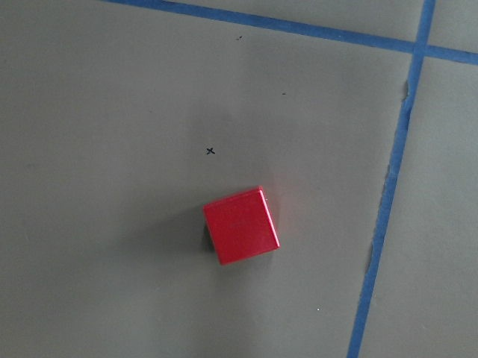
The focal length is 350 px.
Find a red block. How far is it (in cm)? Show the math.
Location: (237, 218)
Opposite edges: (231, 195), (250, 257)
Apparent size = sqrt((250 - 231)^2 + (257 - 195)^2) = 65 px
Physical size ≈ 5.0 cm
Distance from the camera = focal length * physical size / apparent size = 350 * 5.0 / 65 = 26.9 cm
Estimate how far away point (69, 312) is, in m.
0.33
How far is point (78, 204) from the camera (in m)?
0.33
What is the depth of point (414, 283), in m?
0.31
